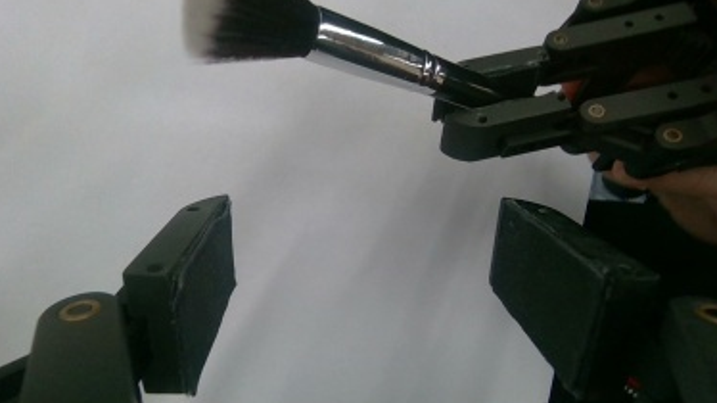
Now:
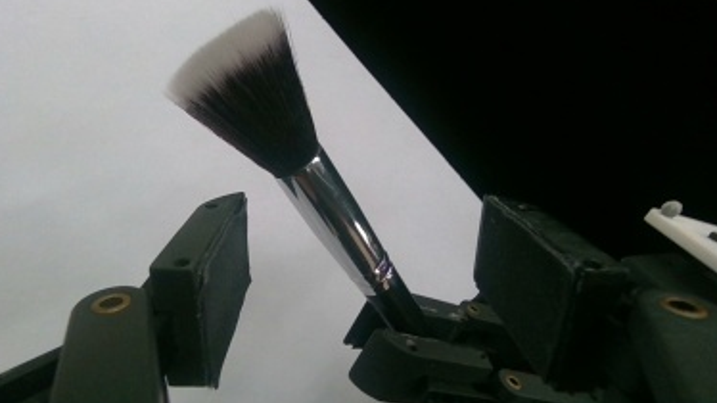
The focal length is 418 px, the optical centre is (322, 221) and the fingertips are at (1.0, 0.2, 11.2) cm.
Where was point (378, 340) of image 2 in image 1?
[451, 122]
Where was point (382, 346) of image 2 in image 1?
[456, 126]
